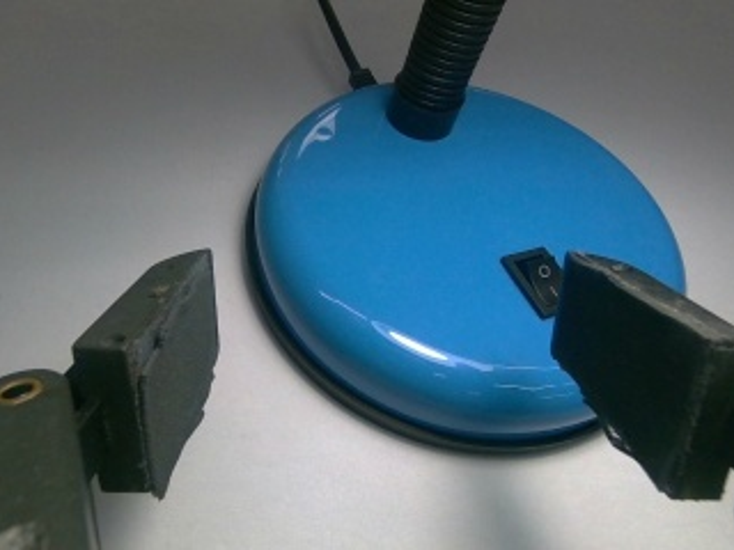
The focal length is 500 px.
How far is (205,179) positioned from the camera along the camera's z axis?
0.584 ft

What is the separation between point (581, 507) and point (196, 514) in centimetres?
9.6

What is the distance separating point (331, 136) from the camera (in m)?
0.164

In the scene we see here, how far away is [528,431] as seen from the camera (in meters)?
0.129

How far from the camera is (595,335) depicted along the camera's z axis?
3.40 inches

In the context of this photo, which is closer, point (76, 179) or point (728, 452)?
point (728, 452)

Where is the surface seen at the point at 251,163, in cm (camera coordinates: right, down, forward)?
(-4.4, -4.2, 18.7)

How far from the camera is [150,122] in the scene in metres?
0.192

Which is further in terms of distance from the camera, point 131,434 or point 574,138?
point 574,138

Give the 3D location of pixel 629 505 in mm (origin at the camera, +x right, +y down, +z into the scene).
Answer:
(68, 60, 132)

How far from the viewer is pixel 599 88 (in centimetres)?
26.0

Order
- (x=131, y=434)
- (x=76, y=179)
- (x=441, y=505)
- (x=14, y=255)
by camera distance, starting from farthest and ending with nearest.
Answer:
(x=76, y=179), (x=14, y=255), (x=441, y=505), (x=131, y=434)

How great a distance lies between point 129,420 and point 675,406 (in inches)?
2.87

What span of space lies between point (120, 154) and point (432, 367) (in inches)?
5.45

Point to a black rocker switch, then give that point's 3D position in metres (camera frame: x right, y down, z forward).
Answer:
[540, 278], at (0.047, 0.001, 0.138)

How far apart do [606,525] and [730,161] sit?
0.193 meters

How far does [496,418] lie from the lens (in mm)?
125

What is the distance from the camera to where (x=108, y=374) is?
0.062m
